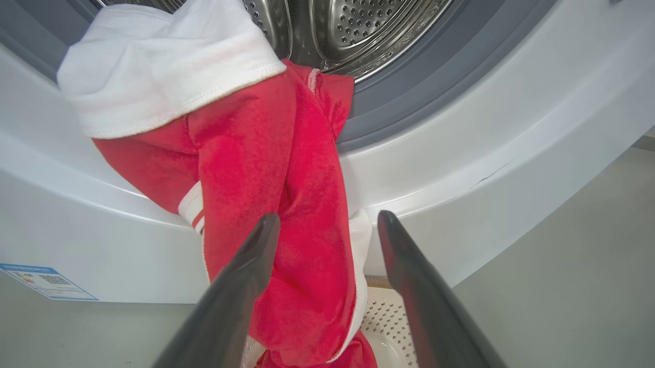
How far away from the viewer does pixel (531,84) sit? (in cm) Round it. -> 16 cm
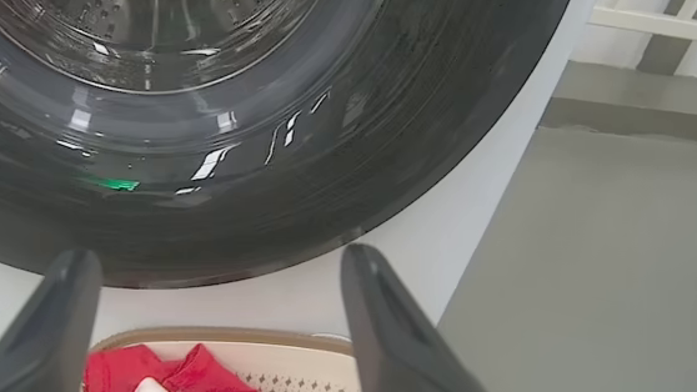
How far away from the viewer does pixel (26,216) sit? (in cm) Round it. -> 41 cm
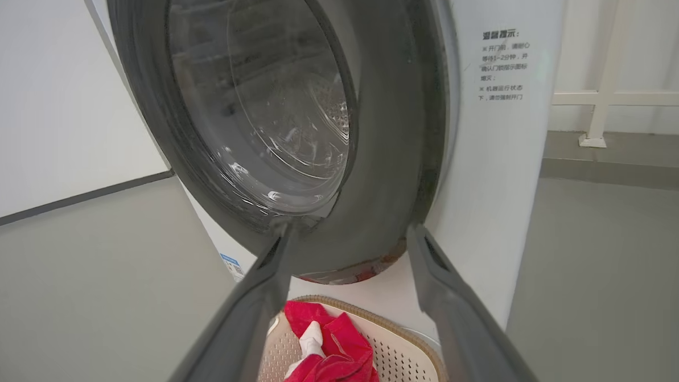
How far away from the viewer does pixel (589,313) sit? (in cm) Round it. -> 51 cm
